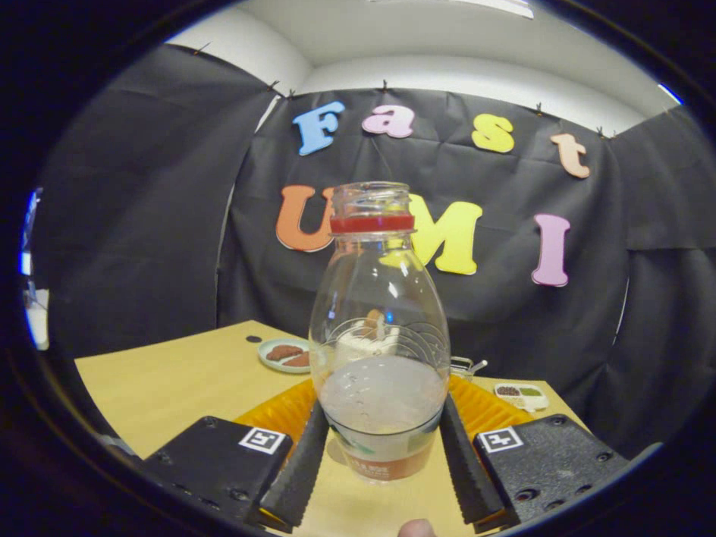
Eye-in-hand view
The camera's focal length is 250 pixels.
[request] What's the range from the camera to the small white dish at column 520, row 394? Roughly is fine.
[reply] 48 centimeters.
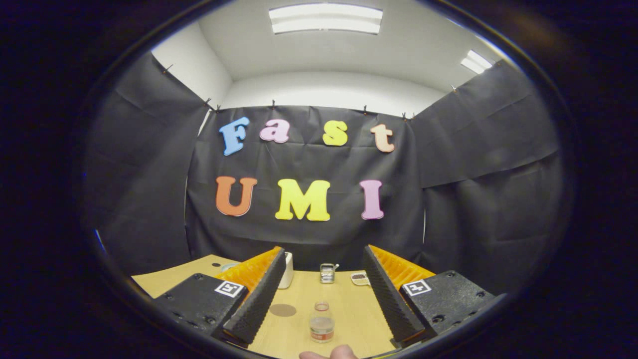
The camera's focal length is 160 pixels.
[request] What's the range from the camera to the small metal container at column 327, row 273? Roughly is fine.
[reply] 70 centimeters.
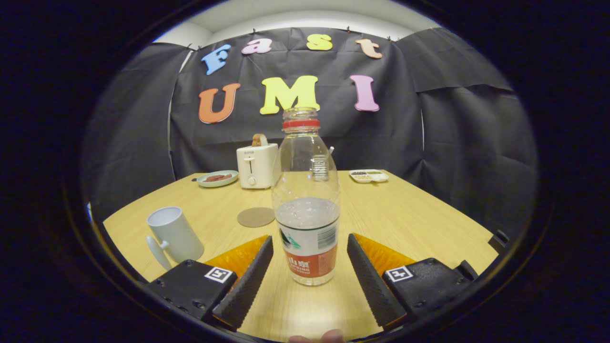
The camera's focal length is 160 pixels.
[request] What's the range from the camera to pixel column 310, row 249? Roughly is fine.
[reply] 14 centimeters.
